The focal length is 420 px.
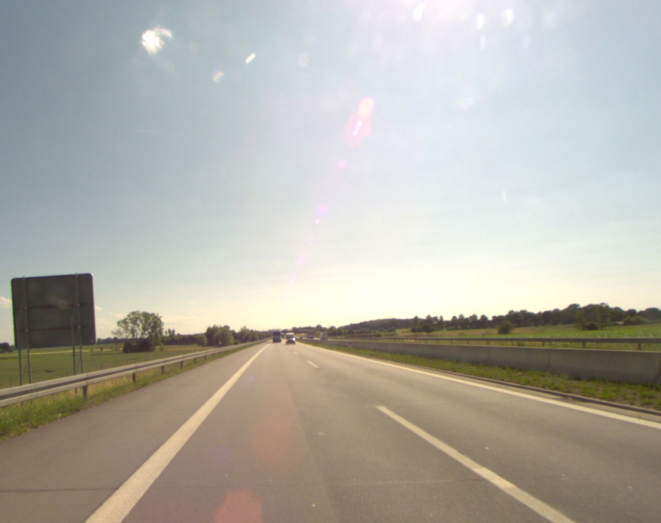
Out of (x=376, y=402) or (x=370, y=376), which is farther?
(x=370, y=376)

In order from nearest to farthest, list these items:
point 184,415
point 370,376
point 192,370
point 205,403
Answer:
point 184,415, point 205,403, point 370,376, point 192,370

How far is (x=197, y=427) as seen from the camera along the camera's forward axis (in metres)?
7.25

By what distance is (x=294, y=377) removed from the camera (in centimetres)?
1610

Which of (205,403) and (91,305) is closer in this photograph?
(205,403)

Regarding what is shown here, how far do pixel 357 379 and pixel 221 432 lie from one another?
891 cm

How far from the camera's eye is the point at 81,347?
12424 mm

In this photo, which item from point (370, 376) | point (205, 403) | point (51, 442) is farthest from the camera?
point (370, 376)

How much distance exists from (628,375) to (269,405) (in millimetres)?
8380

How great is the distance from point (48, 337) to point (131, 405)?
211 inches

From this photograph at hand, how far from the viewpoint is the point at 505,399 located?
1038cm

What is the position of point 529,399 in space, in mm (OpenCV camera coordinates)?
(4603, 3303, 10244)

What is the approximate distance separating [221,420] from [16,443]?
3662 millimetres

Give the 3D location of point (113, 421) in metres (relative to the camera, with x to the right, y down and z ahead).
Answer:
(-4.52, 3.24, 7.66)

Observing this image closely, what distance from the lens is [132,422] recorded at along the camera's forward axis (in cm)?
750

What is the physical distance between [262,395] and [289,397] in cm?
84

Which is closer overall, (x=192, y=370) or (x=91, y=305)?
(x=91, y=305)

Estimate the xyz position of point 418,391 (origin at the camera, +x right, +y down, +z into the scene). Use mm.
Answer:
(2406, 3672, 11829)

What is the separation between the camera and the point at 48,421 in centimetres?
723

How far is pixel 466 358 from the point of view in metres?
18.5

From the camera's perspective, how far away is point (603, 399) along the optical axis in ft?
32.3

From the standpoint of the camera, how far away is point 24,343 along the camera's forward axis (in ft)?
40.3

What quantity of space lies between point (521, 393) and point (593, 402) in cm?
204
